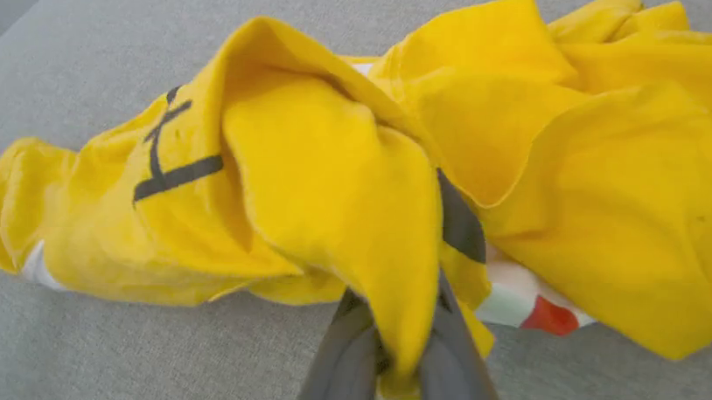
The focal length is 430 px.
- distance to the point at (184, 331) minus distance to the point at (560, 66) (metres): 0.032
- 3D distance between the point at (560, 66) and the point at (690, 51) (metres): 0.046
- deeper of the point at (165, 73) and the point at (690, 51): point at (165, 73)
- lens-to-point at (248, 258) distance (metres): 0.111
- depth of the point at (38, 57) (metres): 0.355
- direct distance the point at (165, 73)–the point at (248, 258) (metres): 0.215
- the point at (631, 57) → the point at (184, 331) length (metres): 0.215
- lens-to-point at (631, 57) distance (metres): 0.154
